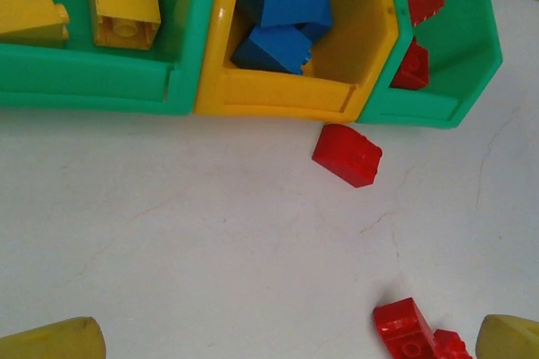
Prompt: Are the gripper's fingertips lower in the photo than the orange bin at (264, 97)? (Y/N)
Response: Y.

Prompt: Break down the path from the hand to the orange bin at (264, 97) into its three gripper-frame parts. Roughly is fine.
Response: Left: 1 inch / up: 1 inch / forward: 6 inches.

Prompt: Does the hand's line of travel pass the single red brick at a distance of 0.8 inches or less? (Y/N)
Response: N.

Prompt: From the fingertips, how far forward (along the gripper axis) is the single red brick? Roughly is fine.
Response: 8 inches.

